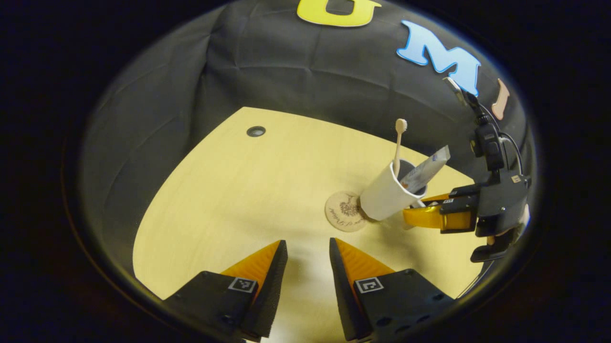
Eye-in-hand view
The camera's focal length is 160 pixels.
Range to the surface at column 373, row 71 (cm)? 38.8cm
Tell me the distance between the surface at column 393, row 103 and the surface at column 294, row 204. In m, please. 0.543m
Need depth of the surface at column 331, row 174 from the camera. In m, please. 0.360m
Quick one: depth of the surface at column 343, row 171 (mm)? 369mm
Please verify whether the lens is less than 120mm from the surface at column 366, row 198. no
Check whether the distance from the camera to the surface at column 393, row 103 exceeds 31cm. yes
